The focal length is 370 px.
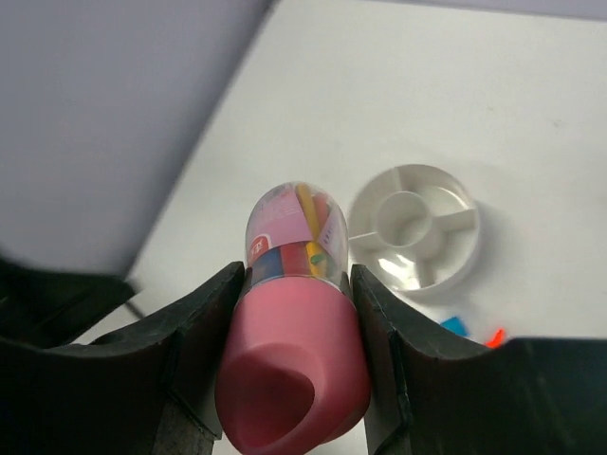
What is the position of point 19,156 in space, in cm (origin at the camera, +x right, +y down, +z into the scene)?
(-45.8, -10.6, 57.6)

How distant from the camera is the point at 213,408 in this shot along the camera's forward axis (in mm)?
101

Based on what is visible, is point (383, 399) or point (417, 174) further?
point (417, 174)

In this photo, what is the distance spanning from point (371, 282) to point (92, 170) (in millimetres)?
699

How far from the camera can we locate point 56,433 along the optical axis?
0.149 feet

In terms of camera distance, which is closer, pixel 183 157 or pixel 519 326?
pixel 519 326

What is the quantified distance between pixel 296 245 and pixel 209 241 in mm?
556

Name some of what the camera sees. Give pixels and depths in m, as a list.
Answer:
- tube [299, 333]: 0.095 m
- tub [417, 267]: 0.431 m

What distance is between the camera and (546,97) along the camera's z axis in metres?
0.463

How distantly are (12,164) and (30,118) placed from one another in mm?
78

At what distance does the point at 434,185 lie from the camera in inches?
16.69

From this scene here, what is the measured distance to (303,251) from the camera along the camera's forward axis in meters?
0.129

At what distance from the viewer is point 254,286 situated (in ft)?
0.386

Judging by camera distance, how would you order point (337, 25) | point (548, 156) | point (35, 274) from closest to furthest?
point (35, 274) < point (548, 156) < point (337, 25)

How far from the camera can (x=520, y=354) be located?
34mm

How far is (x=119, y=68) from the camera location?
637 millimetres

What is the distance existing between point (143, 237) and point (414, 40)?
0.653m

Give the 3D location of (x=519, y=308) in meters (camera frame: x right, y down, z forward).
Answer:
(0.237, 0.096, 0.422)
